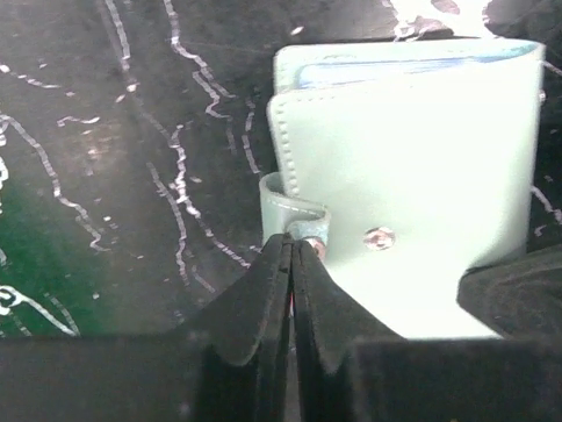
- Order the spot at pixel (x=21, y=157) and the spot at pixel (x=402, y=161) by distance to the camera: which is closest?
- It looks like the spot at pixel (x=402, y=161) is nearer.
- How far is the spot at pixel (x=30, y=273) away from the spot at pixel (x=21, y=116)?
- The distance is about 6.5 centimetres.
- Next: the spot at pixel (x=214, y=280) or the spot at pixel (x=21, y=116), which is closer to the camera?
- It's the spot at pixel (x=21, y=116).
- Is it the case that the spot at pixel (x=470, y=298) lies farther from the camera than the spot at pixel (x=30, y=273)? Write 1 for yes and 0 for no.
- 0
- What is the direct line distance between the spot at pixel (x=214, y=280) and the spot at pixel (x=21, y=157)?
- That's roughly 8.0 centimetres.
